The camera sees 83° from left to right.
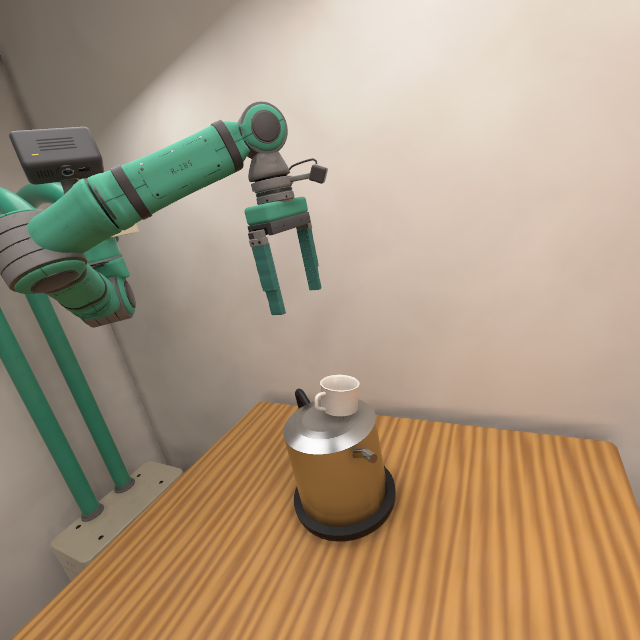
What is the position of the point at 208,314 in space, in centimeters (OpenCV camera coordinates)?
(-39.4, -1.9, 128.0)

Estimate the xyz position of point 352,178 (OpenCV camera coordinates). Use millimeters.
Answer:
(79, -343, 877)

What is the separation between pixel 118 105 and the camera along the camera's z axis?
1111mm

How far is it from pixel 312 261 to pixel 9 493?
140.2 cm

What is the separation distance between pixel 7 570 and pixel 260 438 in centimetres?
106.2

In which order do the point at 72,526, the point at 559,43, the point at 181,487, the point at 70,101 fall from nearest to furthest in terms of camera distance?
the point at 559,43 < the point at 181,487 < the point at 70,101 < the point at 72,526

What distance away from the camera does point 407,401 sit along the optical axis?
3.431ft

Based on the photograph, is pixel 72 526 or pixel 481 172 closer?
pixel 481 172

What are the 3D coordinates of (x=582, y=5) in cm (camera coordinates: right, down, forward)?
(43.6, -52.3, 60.2)

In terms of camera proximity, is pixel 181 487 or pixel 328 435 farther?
pixel 181 487

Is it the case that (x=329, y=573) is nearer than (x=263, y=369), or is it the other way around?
(x=329, y=573)

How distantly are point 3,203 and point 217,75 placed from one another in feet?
1.952

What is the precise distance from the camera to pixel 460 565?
2.010ft

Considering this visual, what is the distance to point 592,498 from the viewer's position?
680 mm

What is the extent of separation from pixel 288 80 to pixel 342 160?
0.225 meters

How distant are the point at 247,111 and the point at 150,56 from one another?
716mm

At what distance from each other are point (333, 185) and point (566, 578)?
2.904 ft

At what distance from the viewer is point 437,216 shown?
824 mm

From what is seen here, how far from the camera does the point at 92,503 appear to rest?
4.492 feet

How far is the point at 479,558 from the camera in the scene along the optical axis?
61.7cm

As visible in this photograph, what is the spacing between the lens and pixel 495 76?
2.251ft

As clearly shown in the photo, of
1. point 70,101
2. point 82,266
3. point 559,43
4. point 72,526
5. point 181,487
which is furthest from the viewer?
point 72,526

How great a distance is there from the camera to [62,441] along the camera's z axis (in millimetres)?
1284
